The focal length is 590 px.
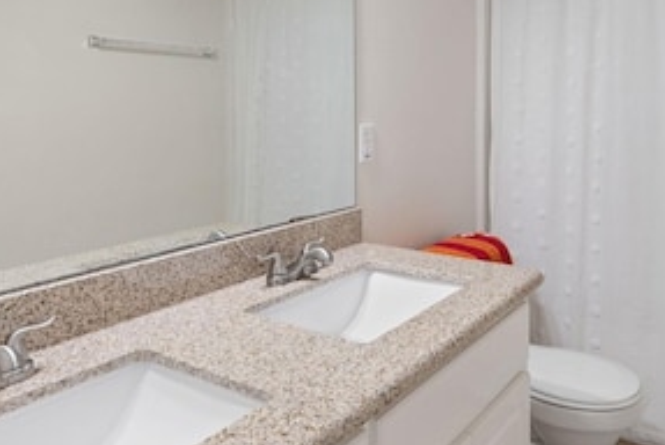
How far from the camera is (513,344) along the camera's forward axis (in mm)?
1319

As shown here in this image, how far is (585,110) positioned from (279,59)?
4.03ft

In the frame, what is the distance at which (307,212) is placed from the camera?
161 centimetres

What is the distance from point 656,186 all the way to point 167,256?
1645mm

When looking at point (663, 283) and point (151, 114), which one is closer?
point (151, 114)

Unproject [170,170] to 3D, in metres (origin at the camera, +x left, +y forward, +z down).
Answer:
(0.34, 1.30, -0.12)

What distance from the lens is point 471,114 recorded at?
7.57 ft

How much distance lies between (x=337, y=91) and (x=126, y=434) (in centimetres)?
101

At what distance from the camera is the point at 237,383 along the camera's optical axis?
2.92 feet

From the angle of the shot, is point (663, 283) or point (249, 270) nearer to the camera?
point (249, 270)

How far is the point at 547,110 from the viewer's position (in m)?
2.15

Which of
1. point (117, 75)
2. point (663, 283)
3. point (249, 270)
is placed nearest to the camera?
point (117, 75)

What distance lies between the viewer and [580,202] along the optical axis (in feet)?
7.02

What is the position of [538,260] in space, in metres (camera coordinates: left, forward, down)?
(-0.82, 2.28, 0.14)

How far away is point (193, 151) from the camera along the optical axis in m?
1.33

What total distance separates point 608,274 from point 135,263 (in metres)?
1.68

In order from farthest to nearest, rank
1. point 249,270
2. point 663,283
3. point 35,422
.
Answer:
point 663,283 > point 249,270 > point 35,422

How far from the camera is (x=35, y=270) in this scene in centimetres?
109

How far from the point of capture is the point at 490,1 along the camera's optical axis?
2238 millimetres

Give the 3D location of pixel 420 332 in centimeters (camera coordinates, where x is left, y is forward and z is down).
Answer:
(-16, 104, 18)

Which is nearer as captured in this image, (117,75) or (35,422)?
(35,422)

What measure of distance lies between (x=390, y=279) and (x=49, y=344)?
0.73 meters

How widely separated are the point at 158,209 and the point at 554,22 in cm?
163
